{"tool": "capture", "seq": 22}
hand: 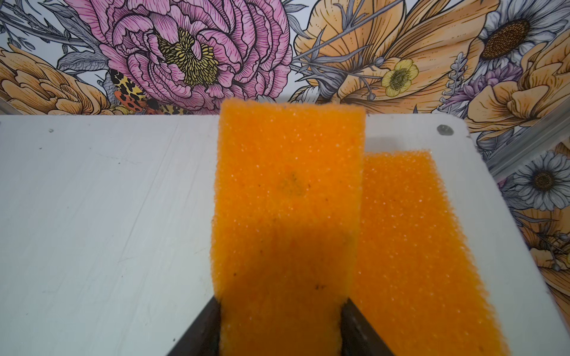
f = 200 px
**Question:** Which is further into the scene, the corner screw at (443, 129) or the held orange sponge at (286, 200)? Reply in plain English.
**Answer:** Checking the corner screw at (443, 129) against the held orange sponge at (286, 200), the farther from the camera turns out to be the corner screw.

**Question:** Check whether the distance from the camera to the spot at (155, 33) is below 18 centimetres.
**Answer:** no

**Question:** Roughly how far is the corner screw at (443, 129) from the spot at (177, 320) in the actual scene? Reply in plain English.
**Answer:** The direct distance between the corner screw at (443, 129) and the spot at (177, 320) works out to 24.1 centimetres.

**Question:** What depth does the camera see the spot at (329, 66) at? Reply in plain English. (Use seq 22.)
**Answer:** In camera coordinates, the spot at (329, 66) has a depth of 35.2 centimetres.

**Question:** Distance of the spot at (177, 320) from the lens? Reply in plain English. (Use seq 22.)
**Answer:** The range from the camera to the spot at (177, 320) is 11.9 centimetres.

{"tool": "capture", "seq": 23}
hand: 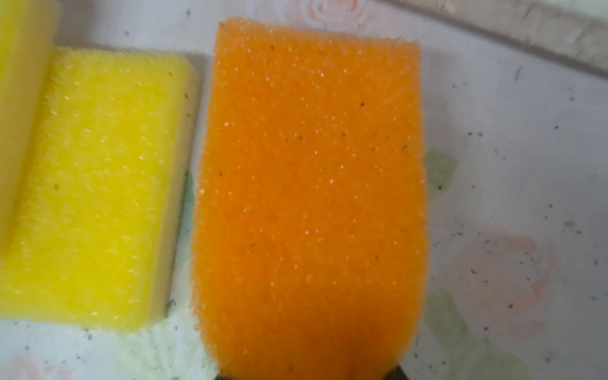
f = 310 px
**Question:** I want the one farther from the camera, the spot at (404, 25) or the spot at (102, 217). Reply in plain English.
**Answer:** Of the spot at (404, 25) and the spot at (102, 217), the more distant from the viewpoint is the spot at (404, 25).

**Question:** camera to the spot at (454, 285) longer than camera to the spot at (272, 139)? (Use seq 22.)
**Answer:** yes

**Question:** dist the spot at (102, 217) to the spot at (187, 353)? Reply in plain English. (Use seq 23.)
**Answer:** Taking depth into account, the spot at (102, 217) and the spot at (187, 353) are 6.8 centimetres apart.

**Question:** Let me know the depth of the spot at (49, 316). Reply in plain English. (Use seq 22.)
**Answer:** The estimated depth of the spot at (49, 316) from the camera is 12.6 centimetres.

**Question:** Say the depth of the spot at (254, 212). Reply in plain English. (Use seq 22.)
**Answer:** In camera coordinates, the spot at (254, 212) has a depth of 7.8 centimetres.

